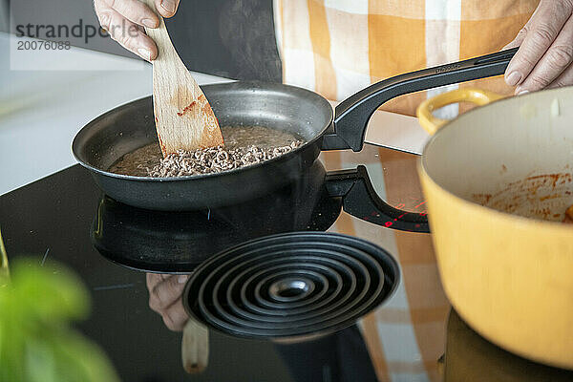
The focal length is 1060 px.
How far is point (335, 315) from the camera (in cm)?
77.4
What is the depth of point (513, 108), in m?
0.775
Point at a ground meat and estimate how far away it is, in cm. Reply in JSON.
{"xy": [215, 159], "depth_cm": 98.0}
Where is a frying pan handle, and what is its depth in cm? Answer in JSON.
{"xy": [401, 86], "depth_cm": 91.8}
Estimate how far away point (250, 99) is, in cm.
108.4
